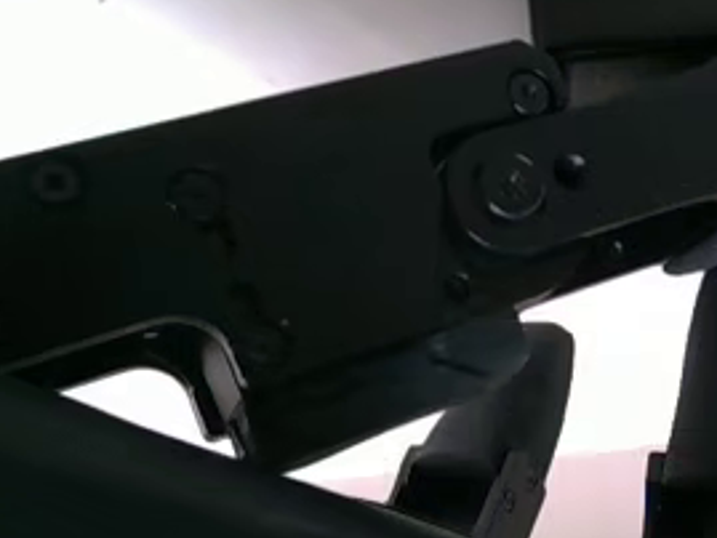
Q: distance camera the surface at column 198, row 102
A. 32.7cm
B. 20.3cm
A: B
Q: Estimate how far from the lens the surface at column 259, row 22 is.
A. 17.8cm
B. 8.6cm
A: A
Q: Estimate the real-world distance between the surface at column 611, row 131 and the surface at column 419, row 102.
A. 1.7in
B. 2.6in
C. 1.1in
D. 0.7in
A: D
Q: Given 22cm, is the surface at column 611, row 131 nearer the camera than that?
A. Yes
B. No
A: A
